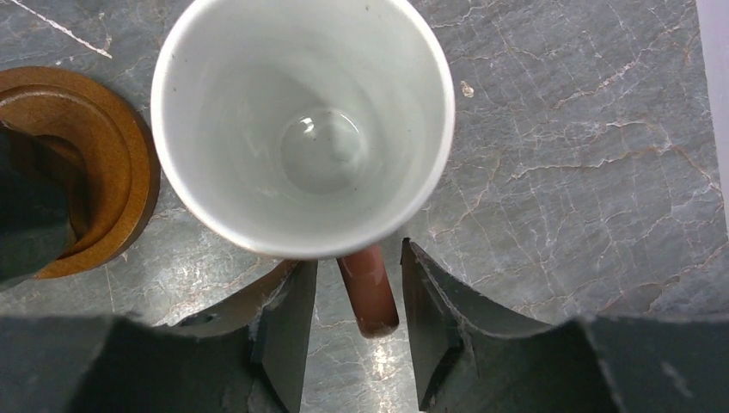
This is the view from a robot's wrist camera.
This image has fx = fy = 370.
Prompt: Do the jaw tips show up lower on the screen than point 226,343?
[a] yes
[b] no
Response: [b]

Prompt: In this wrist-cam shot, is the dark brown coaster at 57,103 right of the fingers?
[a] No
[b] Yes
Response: [a]

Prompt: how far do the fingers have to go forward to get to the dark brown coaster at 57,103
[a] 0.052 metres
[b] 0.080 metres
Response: [b]

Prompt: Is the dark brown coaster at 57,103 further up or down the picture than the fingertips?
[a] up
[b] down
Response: [a]

